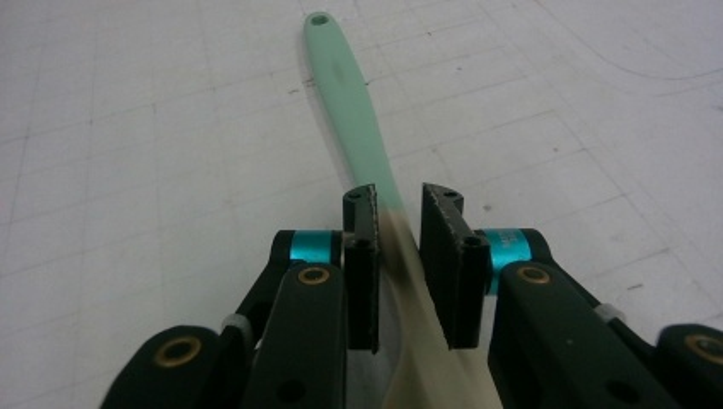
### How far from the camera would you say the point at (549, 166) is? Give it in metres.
0.125 m.

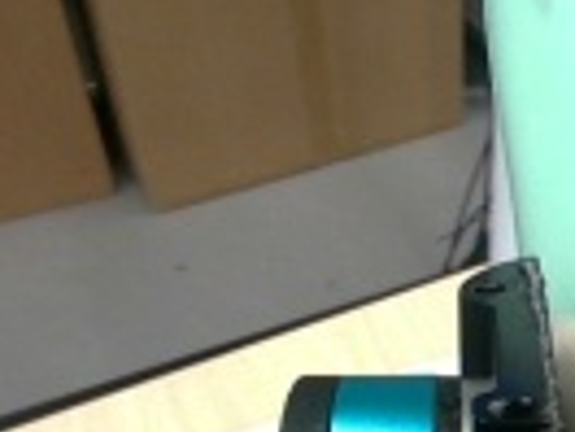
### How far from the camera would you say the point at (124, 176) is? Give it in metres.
2.223 m.

